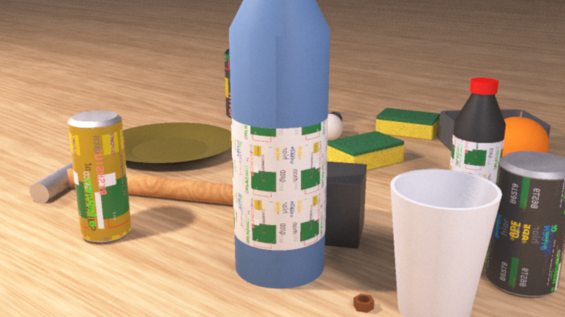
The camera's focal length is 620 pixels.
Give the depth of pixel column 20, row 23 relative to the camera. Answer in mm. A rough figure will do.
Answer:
Around 2390 mm.
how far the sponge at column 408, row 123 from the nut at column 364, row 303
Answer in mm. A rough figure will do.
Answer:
Around 527 mm.
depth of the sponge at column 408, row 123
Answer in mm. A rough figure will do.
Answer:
Around 1010 mm.
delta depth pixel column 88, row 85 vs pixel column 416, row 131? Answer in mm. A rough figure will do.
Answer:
Around 376 mm.
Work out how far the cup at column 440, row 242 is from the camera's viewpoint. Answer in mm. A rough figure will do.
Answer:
Around 476 mm.
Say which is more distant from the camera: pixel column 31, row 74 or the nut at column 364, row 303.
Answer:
Pixel column 31, row 74.
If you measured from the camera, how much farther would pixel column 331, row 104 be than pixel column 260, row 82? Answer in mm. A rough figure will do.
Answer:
Around 716 mm.
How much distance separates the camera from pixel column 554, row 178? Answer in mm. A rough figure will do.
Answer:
Around 514 mm.
